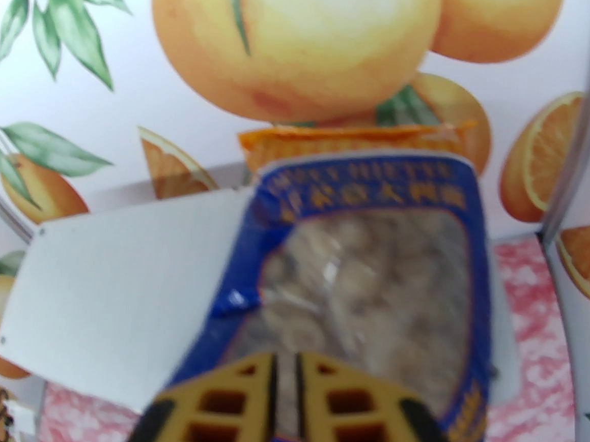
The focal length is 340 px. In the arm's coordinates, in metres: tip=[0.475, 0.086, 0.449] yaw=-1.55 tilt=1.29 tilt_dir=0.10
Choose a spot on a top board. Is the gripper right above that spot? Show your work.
Top board: pixel (134, 282)
Spot straight below the gripper: (340, 417)
Gap right in the picture ≈ -0.161 m
Gap up in the picture ≈ 0.110 m
Picture right, in the arm's axes = (cos(yaw), sin(yaw)) = (cos(-1.55), sin(-1.55)) = (0.021, -1.000)
Picture up, in the arm's axes = (-sin(yaw), cos(yaw)) = (1.000, 0.021)
Move = gap right · picture right + gap up · picture up = -0.161 · (0.021, -1.000) + 0.110 · (1.000, 0.021) = (0.107, 0.163) m
Target = tip + move = (0.475, 0.086) + (0.107, 0.163) = (0.582, 0.249) m
Length of the move = √(0.107² + 0.163²) = 0.195 m
Lined up (within 0.02 m)? 0.195 ≥ 0.02, so no
